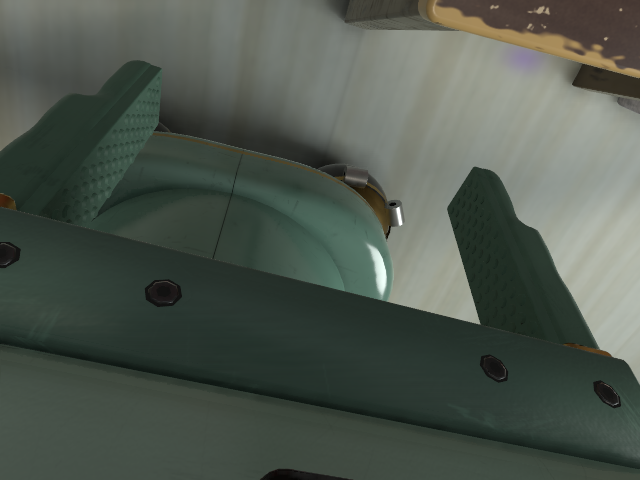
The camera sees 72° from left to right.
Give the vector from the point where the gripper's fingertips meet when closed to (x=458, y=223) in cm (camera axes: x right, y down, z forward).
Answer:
(4.8, 2.7, 0.2)

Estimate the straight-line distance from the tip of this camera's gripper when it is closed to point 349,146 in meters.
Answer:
0.598

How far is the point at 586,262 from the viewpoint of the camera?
881 millimetres

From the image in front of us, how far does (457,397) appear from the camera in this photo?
2.43 inches

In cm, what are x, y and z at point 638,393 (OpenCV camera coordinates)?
(5.4, 2.6, 7.4)

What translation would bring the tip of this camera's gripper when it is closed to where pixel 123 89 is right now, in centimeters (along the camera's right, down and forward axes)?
(-5.2, -0.8, -3.2)

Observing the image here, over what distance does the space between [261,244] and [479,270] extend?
31.9 cm

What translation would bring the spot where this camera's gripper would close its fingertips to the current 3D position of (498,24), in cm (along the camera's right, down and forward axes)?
(8.9, -7.5, 6.9)

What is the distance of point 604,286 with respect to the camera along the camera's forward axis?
0.917 m

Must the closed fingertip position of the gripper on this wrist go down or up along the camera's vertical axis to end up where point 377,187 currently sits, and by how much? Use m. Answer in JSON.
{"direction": "up", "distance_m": 0.048}

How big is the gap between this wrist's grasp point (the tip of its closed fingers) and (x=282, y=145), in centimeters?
59.5

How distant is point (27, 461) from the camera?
40mm

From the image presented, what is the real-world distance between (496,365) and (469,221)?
84mm

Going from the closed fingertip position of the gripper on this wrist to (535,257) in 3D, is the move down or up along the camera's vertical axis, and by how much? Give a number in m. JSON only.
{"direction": "down", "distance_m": 0.037}

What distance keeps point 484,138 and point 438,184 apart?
0.106m

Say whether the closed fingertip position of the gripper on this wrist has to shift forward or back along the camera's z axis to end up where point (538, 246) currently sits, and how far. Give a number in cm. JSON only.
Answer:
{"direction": "back", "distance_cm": 2.6}

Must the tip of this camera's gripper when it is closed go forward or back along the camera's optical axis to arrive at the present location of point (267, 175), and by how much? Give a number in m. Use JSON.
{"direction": "forward", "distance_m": 0.357}

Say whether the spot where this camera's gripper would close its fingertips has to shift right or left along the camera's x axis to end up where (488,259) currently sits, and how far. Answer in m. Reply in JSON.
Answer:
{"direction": "right", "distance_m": 0.049}

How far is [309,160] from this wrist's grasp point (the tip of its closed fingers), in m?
0.603

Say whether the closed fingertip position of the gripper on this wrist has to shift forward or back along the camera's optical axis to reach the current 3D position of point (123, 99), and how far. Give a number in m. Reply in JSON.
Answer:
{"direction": "back", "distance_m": 0.035}
